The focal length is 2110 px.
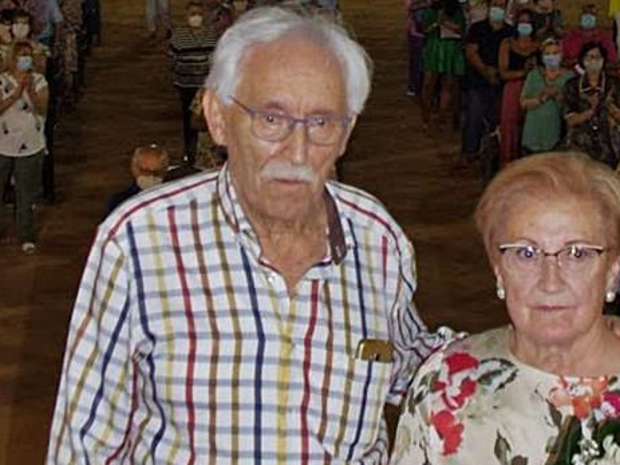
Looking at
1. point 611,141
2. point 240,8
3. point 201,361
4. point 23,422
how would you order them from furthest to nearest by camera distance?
1. point 240,8
2. point 611,141
3. point 23,422
4. point 201,361

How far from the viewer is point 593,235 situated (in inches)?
176

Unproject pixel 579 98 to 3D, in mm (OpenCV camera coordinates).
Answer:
(2384, -1186, 18597)

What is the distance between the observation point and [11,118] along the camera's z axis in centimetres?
1772

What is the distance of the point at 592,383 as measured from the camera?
4408 millimetres

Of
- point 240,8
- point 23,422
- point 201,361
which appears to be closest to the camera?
point 201,361

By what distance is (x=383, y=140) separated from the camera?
23915 mm

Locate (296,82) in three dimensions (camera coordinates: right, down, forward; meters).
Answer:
(-0.03, -0.32, 4.45)

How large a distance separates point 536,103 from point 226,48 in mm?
14461

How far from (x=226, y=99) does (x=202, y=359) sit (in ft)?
1.84

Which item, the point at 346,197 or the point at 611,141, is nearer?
the point at 346,197

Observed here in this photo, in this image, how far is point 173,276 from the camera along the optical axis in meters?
4.45

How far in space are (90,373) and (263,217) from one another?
1.65 ft

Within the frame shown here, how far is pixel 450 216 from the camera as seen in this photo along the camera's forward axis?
64.6ft

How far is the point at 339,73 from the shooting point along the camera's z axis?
4.50 metres

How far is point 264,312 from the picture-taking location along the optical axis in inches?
177

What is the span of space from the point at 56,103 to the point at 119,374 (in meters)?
19.5

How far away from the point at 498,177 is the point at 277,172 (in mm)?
519

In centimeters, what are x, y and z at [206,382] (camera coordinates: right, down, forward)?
(-22, 32, 445)

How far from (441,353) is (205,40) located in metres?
16.7

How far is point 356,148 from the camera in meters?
23.4

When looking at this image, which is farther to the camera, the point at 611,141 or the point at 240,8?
the point at 240,8

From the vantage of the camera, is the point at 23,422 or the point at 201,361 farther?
the point at 23,422
